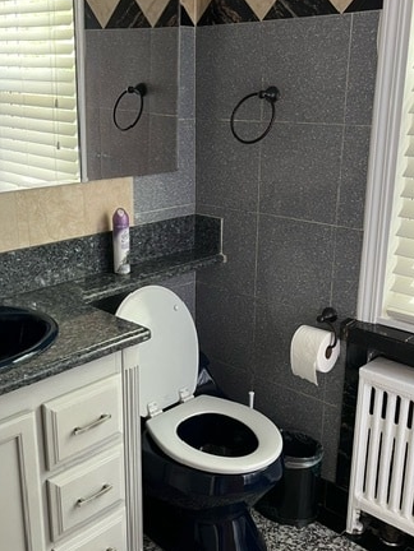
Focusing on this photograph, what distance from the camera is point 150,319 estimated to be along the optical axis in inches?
83.9

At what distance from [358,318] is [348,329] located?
0.17ft

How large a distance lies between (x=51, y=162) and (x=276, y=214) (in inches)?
30.6

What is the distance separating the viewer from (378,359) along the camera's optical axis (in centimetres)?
210

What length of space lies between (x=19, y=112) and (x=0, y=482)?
3.45 ft

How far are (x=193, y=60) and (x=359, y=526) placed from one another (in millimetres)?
1746

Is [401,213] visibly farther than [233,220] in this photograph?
No

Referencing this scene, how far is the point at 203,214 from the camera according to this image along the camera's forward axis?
2.51m

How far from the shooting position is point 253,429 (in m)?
2.11

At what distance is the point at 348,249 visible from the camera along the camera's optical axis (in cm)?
210

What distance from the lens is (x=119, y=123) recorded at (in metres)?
2.20

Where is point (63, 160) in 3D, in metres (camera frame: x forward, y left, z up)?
(2.05, 0.45, 0.37)

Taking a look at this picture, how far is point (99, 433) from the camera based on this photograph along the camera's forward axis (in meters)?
1.74

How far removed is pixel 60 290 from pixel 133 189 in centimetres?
47

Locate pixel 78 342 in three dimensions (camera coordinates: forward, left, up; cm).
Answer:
(166, 33, -17)

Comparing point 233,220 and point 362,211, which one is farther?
point 233,220

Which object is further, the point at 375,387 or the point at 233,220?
the point at 233,220

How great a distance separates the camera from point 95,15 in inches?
80.7

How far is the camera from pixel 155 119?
7.56 ft

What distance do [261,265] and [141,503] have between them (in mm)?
913

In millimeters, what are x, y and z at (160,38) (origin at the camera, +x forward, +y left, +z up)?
(2252, 161, 816)
